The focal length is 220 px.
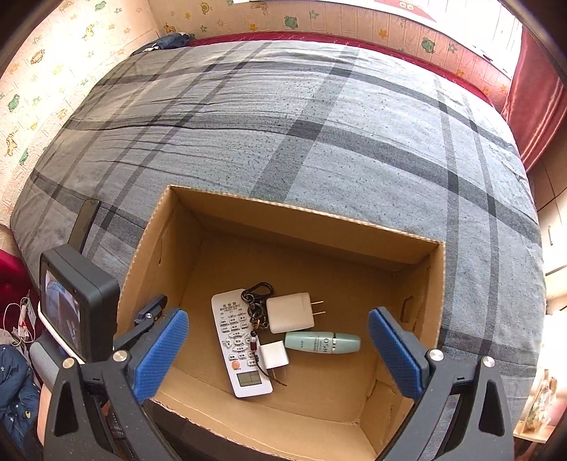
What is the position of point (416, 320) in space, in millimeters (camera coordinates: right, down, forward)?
(133, 73, 174)

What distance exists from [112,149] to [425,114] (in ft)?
2.749

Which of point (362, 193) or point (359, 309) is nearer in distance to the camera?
point (359, 309)

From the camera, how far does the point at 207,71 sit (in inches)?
20.49

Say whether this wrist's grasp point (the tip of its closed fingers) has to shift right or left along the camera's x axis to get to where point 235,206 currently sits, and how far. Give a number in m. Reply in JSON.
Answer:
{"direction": "left", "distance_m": 0.046}

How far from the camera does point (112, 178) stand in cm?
39.0

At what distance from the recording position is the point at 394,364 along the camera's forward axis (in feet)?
0.249

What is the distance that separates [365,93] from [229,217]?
0.470 meters

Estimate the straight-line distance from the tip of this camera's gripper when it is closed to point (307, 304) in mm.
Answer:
119

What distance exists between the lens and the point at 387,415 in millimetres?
148

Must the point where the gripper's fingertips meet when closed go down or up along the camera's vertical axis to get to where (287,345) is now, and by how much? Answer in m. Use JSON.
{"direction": "down", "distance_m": 0.077}

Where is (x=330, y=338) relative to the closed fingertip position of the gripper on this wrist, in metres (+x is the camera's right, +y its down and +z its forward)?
(0.055, 0.067, 0.095)

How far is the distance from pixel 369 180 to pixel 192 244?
0.955ft

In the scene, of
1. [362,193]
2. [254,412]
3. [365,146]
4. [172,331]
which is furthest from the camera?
[365,146]

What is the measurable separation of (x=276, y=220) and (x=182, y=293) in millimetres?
178

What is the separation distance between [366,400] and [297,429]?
0.316 feet

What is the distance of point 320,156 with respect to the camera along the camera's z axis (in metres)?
0.348

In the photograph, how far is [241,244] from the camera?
0.304m

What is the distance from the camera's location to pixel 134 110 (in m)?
0.504

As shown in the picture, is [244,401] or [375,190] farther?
[375,190]

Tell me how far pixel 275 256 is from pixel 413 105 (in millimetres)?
517

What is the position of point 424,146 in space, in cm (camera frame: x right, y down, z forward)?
(30.0, -20.6, 34.5)

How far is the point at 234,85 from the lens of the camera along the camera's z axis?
1.550ft

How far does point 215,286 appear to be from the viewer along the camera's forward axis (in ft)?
0.942

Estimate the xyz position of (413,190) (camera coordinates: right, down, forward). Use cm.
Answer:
(22.7, -9.5, 31.2)

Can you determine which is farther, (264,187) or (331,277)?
(264,187)

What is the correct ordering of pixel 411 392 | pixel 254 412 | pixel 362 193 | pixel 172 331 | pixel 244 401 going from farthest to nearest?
pixel 362 193 → pixel 244 401 → pixel 254 412 → pixel 172 331 → pixel 411 392
